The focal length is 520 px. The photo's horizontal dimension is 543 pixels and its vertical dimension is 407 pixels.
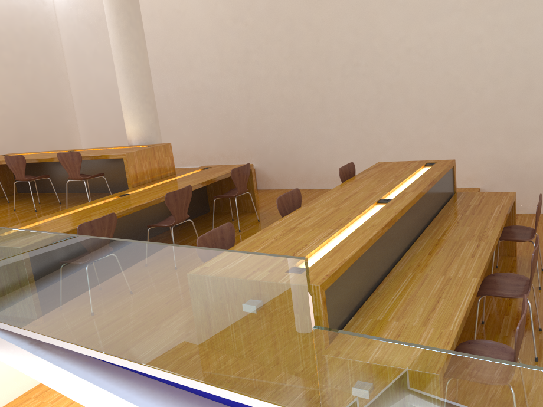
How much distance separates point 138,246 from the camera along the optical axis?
9.30ft

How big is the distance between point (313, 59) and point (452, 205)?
3231 millimetres

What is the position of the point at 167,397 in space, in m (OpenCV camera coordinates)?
(-0.64, 1.19, 3.20)

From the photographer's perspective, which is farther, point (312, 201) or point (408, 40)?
point (408, 40)

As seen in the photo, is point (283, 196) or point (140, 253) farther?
point (283, 196)

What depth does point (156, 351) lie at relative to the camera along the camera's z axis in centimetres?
298

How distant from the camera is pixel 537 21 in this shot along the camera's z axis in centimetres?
564

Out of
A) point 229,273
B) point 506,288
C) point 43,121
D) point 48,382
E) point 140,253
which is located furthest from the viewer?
point 43,121

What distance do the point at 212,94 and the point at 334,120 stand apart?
6.59ft

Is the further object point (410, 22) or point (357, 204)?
point (410, 22)

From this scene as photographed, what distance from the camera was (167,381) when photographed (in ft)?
10.9

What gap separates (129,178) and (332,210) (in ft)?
9.23

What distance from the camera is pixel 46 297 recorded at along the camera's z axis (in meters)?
3.50

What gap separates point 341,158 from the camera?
714 cm

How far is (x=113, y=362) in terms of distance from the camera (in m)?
3.25

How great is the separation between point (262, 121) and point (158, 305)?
5.07m

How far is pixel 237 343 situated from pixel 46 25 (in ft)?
26.9

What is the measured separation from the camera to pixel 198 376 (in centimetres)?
282

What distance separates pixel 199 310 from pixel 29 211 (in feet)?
14.6

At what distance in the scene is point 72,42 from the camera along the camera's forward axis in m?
9.05

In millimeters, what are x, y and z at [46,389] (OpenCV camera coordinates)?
(-3736, 3080, 8660)

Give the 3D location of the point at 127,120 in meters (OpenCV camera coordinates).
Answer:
(-1.80, -1.04, 6.52)

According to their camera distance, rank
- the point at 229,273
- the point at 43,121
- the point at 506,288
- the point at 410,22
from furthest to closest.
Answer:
the point at 43,121, the point at 410,22, the point at 506,288, the point at 229,273
